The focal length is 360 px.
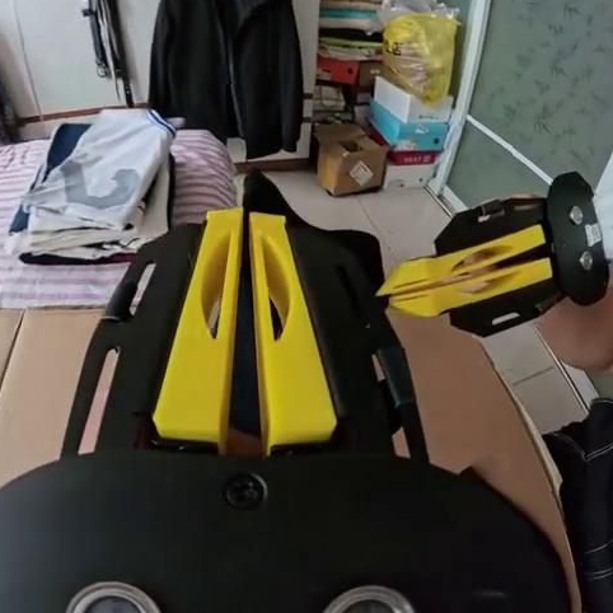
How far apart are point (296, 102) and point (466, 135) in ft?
3.388

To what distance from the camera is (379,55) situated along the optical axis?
180.1 cm

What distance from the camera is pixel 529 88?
1.333 meters

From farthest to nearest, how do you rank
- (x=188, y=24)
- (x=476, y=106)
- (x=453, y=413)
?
(x=476, y=106)
(x=188, y=24)
(x=453, y=413)

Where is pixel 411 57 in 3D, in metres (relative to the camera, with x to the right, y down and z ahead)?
(0.606, -1.222, 1.531)

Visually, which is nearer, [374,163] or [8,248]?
[8,248]

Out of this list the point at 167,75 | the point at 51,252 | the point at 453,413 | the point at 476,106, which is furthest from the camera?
the point at 476,106

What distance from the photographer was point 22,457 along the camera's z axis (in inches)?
16.71

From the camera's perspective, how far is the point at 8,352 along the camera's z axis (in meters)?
0.519

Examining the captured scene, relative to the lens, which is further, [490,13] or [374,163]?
[374,163]

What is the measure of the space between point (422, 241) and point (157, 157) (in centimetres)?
158.0

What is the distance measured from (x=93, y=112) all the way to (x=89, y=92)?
0.129 m

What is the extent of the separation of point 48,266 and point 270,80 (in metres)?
1.380

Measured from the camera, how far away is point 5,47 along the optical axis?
3.488 ft

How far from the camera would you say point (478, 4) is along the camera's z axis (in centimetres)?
131.4

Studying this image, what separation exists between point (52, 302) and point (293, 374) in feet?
2.369

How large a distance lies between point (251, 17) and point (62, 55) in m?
1.031

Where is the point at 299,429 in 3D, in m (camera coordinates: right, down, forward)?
(-0.001, 0.024, 0.071)

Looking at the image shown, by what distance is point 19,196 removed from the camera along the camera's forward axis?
0.789m

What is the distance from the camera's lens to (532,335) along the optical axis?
1555mm

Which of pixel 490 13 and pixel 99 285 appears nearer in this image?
pixel 99 285

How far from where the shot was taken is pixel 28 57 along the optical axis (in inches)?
45.75

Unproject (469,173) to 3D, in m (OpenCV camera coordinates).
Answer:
(0.996, -0.721, 1.941)
